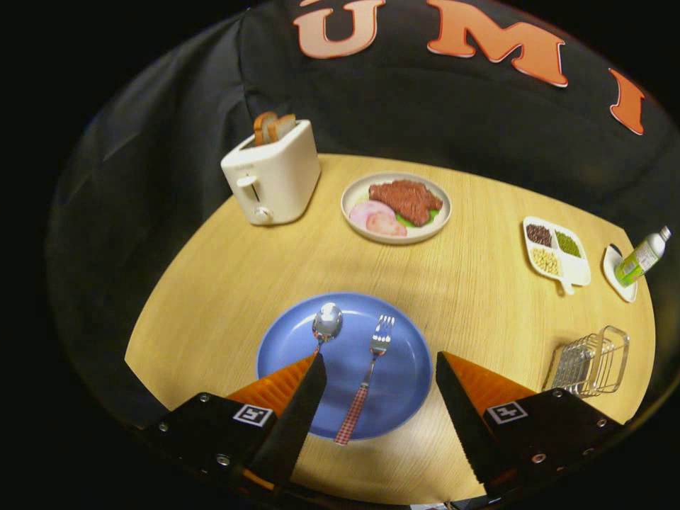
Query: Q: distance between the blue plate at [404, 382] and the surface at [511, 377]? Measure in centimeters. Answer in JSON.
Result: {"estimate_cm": 13.8}
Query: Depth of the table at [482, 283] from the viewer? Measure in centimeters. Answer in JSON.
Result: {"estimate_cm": 28.9}
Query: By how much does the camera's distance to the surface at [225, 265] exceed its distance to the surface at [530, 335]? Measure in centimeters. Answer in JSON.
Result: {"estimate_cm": 18.2}
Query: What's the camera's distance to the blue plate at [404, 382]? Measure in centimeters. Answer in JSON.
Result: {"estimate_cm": 21.2}
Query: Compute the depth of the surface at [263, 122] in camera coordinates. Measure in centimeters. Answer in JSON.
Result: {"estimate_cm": 35.0}
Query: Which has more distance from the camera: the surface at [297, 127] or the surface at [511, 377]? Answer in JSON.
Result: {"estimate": "surface at [297, 127]"}
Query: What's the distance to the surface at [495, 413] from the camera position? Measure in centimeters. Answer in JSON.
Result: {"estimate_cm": 5.2}
